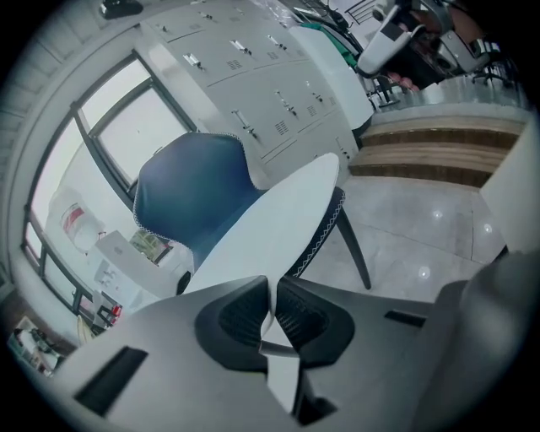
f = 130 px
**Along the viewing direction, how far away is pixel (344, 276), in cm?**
48.4

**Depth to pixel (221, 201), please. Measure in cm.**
48.2

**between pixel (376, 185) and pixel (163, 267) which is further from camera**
pixel (163, 267)

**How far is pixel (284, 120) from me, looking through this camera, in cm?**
63.1

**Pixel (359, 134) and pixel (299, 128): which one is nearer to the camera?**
pixel (299, 128)

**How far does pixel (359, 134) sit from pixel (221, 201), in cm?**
134.3

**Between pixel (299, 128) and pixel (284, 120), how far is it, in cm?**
10.5

